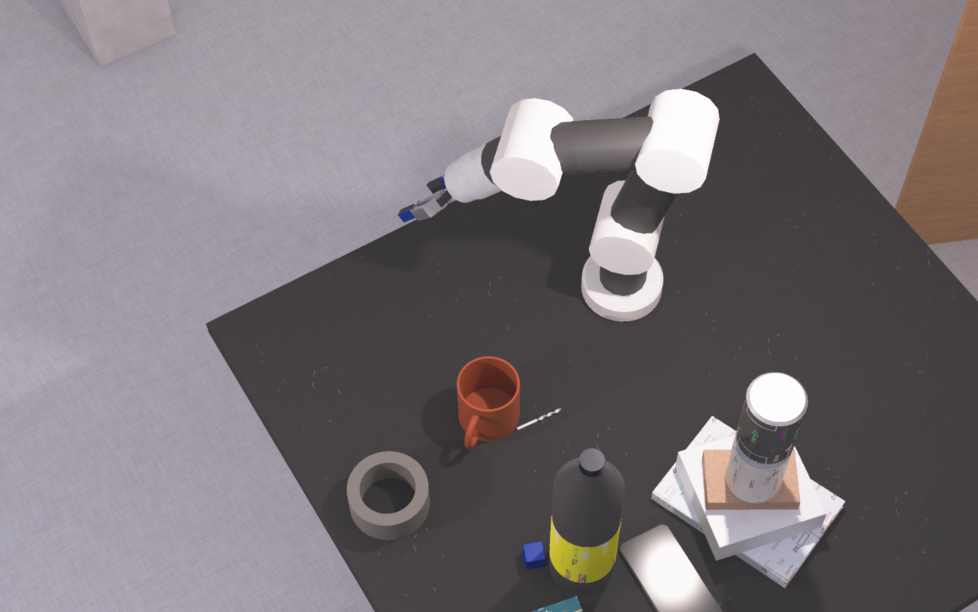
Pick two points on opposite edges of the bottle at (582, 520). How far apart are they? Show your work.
Physical span ≈ 8.5 cm
Opposite edges: (551, 518), (620, 523)
Span in the image = √((620 − 551)² + (523 − 518)²) = 69 px
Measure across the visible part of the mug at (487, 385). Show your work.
Physical span ≈ 11.7 cm
Opposite edges: (486, 356), (491, 440)
Span in the image = √((491 − 486)² + (440 − 356)²) = 84 px
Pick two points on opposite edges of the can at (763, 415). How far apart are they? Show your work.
Physical span ≈ 7.2 cm
Opposite edges: (742, 408), (800, 427)
Span in the image = √((800 − 742)² + (427 − 408)²) = 61 px
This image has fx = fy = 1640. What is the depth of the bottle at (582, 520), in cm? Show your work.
Distance = focal length × physical span / span in the image = 1640 × 8.5 / 69 = 202.0 cm
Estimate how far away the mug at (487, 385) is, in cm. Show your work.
Distance = focal length × physical span / span in the image = 1640 × 11.7 / 84 = 228.4 cm
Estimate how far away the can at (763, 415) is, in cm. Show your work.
Distance = focal length × physical span / span in the image = 1640 × 7.2 / 61 = 193.6 cm
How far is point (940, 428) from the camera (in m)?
2.296
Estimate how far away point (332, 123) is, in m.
3.485
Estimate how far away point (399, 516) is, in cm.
218.0
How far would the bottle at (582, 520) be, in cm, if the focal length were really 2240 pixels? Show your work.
Distance = focal length × physical span / span in the image = 2240 × 8.5 / 69 = 275.9 cm
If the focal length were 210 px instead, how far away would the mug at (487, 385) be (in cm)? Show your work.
Distance = focal length × physical span / span in the image = 210 × 11.7 / 84 = 29.2 cm
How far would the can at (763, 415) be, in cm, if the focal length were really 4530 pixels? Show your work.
Distance = focal length × physical span / span in the image = 4530 × 7.2 / 61 = 534.7 cm
